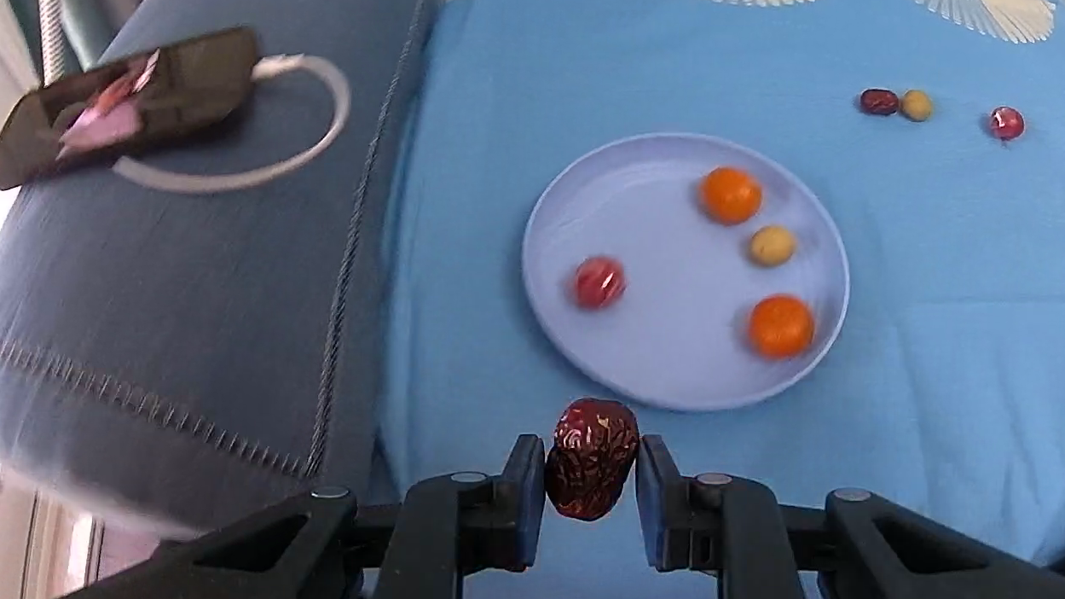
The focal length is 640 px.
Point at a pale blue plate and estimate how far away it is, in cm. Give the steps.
Location: (637, 179)
Edge pixels: (522, 266), (849, 278)
Size in the image = √((849 - 522)² + (278 - 266)²) = 327 px
Physical size ≈ 20.1 cm
Distance from the camera = focal length × physical size / size in the image = 640 × 20.1 / 327 = 39.3 cm
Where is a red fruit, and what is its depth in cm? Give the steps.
Location: (600, 282)
Edge pixels: (572, 283), (625, 283)
Size in the image = 625 - 572 = 53 px
Physical size ≈ 3.1 cm
Distance from the camera = focal length × physical size / size in the image = 640 × 3.1 / 53 = 37.4 cm
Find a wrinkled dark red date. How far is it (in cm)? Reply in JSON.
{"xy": [592, 467], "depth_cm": 13.7}
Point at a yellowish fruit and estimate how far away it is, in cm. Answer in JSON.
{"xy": [773, 245], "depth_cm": 38.6}
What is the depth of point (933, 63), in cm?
52.1
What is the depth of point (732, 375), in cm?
35.7
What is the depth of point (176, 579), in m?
0.060
